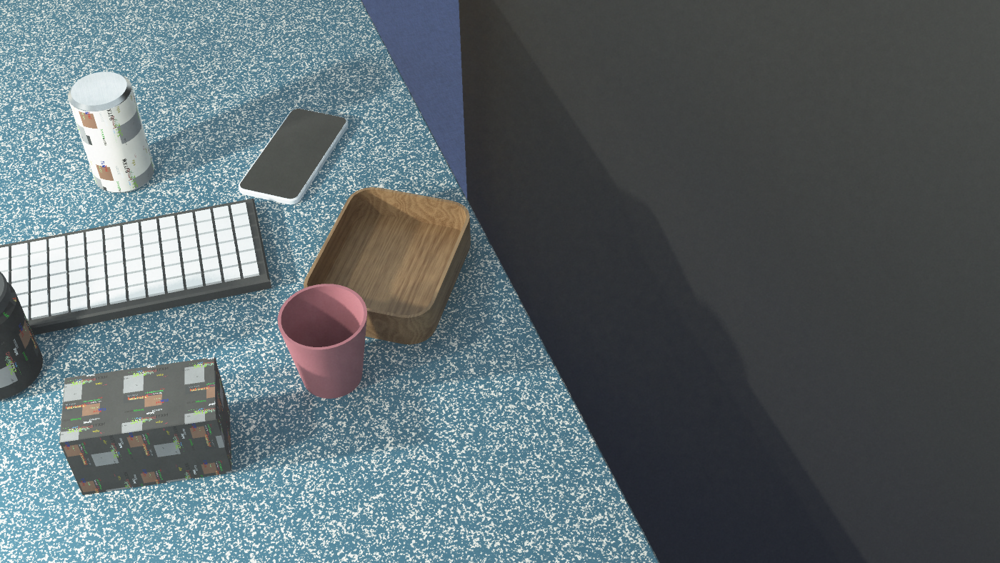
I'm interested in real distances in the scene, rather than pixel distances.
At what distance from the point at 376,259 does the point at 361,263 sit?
1.6 centimetres

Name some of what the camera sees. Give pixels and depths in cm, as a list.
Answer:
- can (111,131): 132.0 cm
- phone (293,156): 141.2 cm

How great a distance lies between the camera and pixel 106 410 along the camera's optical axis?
3.520 feet

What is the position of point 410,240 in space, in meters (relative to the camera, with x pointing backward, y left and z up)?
(-1.322, 0.095, 0.043)

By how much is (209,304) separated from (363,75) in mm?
402

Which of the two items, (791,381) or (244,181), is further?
(244,181)

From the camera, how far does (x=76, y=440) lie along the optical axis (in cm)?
105.2

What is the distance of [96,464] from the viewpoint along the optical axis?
3.542 feet

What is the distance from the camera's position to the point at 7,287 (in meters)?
1.132

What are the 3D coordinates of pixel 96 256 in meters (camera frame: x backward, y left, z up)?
(-1.292, 0.417, 0.025)

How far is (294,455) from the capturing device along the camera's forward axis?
3.721 ft

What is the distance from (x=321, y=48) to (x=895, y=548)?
2.988 ft

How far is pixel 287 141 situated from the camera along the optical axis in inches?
56.30

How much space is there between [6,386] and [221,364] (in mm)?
197

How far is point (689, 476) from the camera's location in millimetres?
1530

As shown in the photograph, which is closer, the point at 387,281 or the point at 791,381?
the point at 791,381

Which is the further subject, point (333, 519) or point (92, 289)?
point (92, 289)

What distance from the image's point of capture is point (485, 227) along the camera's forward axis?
218.8cm
